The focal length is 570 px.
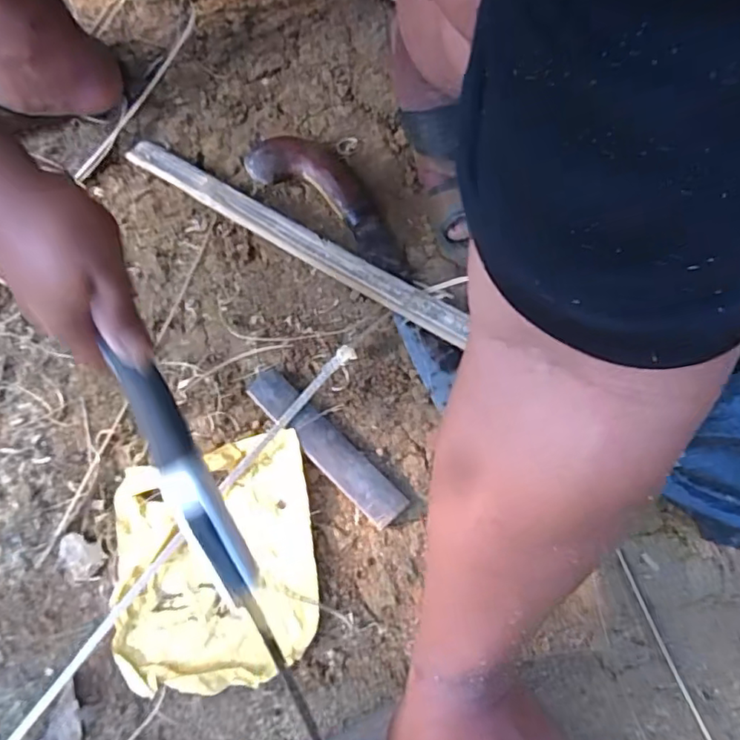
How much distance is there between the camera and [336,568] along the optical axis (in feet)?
1.46

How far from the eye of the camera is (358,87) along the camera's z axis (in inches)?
24.78

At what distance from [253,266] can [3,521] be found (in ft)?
1.00

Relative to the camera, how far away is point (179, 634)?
1.421 ft

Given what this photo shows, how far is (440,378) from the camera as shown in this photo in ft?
1.60

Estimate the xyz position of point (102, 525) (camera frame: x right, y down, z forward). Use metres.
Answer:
(-0.217, 0.126, 0.457)

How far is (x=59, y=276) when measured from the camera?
0.33 meters

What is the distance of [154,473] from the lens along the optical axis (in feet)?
1.55

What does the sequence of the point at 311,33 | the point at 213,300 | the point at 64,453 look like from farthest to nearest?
the point at 311,33 > the point at 213,300 > the point at 64,453

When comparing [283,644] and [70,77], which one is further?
[70,77]

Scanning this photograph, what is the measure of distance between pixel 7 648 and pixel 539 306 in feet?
1.57

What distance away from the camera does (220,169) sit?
58.8cm

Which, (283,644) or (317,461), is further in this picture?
(317,461)

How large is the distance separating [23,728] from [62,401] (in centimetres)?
25.1

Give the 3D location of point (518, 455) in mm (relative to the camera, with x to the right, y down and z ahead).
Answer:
(56, 32, 214)

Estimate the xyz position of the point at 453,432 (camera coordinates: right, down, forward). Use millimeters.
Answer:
(37, 28, 252)

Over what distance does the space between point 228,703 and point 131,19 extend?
0.69 metres

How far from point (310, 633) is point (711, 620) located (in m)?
0.30

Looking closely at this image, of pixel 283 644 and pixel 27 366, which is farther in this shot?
pixel 27 366

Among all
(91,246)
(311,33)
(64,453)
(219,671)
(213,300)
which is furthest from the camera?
(311,33)

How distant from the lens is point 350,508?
0.46 m

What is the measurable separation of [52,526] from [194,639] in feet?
0.49

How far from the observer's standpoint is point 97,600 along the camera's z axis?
1.452 feet
